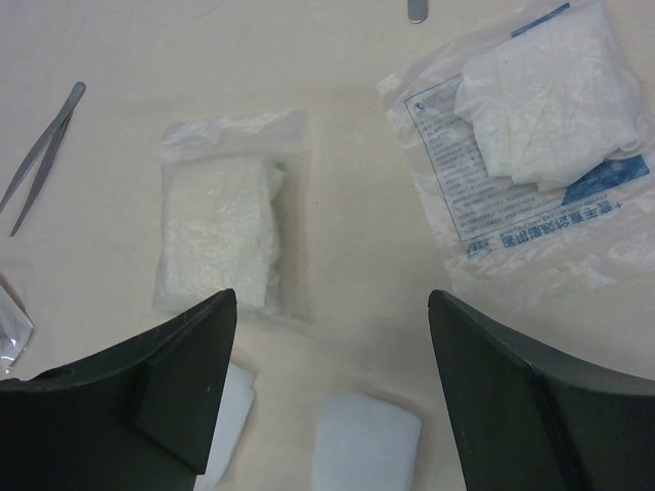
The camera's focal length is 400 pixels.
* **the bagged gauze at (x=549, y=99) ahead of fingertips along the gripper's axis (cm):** 7.8
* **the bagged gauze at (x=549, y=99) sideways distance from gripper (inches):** 3.6 right
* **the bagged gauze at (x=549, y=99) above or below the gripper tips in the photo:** above
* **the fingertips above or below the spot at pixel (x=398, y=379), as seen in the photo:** above
